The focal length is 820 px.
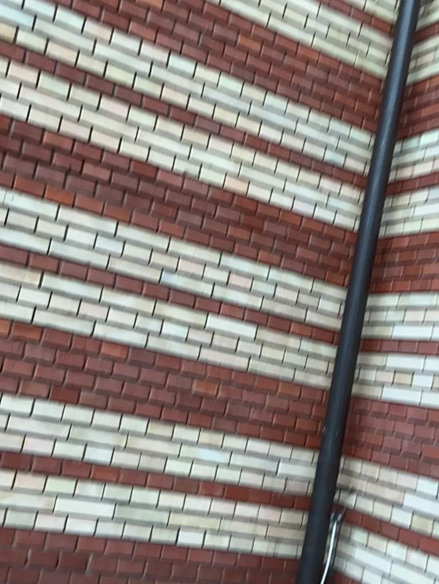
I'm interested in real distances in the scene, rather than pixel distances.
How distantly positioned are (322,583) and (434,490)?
2.46 ft

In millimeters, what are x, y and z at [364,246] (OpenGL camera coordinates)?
(683, 212, -3847)

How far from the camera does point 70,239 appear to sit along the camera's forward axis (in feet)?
10.9

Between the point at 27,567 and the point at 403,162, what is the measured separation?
2.47 m

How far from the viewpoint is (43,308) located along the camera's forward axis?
3.25 metres

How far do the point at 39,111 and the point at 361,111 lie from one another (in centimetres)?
160

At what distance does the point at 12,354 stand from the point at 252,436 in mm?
1146

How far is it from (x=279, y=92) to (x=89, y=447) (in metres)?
1.83

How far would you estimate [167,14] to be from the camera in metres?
3.56

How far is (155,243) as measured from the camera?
349 centimetres

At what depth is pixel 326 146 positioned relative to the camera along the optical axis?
12.8ft

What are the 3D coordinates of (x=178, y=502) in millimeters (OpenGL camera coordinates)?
(-174, -900, -3503)

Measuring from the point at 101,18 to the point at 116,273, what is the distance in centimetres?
107

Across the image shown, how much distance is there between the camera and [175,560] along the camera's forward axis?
3482mm

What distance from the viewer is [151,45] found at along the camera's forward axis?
11.5 ft

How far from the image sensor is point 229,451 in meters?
3.62

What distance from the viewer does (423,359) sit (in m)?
3.48

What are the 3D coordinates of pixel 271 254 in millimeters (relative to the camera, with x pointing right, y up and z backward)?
(240, 171, -3746)
